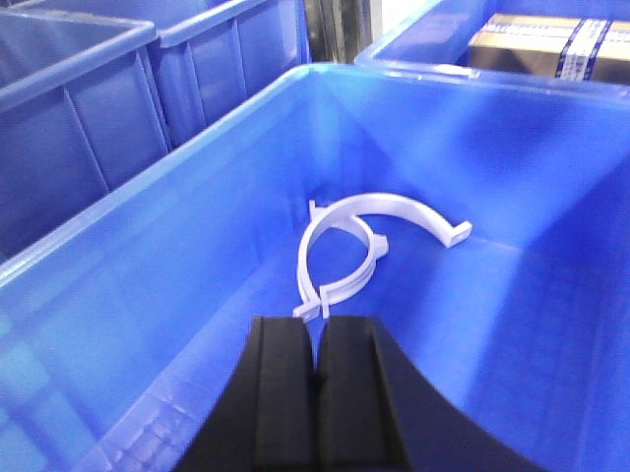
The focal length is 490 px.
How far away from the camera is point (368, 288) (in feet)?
1.438

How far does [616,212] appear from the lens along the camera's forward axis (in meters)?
0.387

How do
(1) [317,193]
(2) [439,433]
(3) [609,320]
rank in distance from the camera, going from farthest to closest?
(1) [317,193], (3) [609,320], (2) [439,433]

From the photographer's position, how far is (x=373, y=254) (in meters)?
0.441

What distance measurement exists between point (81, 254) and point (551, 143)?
354mm

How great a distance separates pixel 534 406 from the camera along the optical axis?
336mm

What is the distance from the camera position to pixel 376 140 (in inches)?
18.59

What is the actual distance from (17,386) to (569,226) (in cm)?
42.5

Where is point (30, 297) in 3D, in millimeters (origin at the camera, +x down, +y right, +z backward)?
(42, -158, -272)

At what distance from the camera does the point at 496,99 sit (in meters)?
0.395

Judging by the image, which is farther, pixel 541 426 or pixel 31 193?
pixel 31 193

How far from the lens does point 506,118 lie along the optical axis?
39.9 cm

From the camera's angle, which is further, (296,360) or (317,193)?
(317,193)

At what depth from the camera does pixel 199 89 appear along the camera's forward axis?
0.625 metres

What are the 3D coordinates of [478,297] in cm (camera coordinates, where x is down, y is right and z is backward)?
(6.5, 14.1, -41.6)

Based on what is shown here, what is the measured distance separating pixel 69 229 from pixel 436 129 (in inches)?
12.05

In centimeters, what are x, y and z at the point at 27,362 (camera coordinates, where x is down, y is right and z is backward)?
(8.1, -16.4, -28.1)

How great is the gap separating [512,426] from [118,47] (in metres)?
0.500

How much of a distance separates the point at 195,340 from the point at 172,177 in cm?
14.6

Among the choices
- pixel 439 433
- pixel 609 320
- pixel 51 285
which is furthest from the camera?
pixel 609 320

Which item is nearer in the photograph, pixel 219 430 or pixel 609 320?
pixel 219 430

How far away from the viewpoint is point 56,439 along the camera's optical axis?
1.030ft

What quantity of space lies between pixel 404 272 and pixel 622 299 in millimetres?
170
